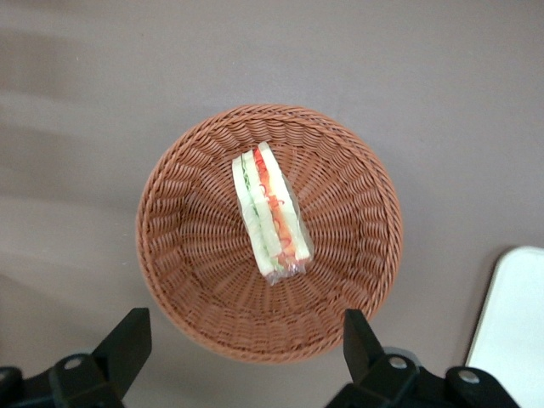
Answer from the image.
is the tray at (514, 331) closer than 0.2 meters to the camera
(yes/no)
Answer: no
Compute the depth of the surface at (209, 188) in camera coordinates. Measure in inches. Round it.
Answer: 16 inches
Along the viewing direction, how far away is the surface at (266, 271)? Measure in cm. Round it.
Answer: 29 centimeters
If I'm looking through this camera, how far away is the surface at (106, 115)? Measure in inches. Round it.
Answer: 16 inches
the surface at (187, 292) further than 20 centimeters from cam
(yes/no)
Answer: yes
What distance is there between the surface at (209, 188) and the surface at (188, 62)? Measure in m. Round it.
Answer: 0.15 meters
